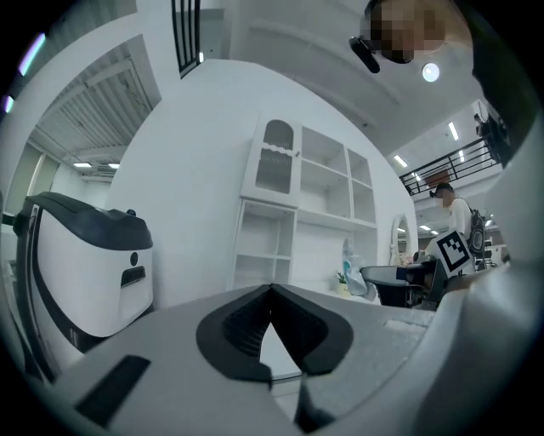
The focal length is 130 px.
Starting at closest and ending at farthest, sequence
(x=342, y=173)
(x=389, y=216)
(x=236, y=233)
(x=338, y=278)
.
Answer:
1. (x=236, y=233)
2. (x=338, y=278)
3. (x=342, y=173)
4. (x=389, y=216)

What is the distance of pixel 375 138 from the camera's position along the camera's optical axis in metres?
3.60

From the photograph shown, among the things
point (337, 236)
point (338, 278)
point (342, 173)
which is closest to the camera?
point (338, 278)

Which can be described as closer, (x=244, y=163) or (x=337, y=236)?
(x=244, y=163)

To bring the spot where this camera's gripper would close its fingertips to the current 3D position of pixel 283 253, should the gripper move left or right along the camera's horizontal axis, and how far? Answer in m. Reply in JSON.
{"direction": "right", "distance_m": 0.062}

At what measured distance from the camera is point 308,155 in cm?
106.4

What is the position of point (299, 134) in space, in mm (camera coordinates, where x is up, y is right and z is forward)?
(563, 189, 759)

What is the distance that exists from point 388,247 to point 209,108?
2411mm

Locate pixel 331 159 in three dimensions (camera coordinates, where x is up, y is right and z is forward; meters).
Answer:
(0.536, 0.545, 1.033)

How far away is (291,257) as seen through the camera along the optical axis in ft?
2.00

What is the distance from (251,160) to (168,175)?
638 mm

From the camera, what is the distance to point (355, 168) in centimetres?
107.2

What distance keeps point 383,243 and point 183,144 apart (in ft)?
7.15

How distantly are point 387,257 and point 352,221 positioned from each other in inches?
39.08

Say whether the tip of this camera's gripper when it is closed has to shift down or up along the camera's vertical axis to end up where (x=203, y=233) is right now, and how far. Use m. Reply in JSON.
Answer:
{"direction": "down", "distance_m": 0.038}

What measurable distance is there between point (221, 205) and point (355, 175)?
1.22 metres

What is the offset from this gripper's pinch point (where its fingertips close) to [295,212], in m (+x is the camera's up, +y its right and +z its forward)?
(0.088, 0.117, 0.549)

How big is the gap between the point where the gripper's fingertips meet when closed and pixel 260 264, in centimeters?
73.1

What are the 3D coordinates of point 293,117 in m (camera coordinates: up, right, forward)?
(1.082, 0.237, 1.141)

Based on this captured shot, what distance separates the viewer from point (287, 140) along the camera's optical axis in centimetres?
72.4

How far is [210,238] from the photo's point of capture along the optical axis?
2.485ft

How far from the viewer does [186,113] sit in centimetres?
86.2

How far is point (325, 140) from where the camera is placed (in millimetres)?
889

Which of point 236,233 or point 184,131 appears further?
point 184,131

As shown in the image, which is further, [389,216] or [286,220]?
[389,216]

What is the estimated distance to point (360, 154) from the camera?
3.091ft

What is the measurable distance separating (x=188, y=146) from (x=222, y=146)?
0.27 m
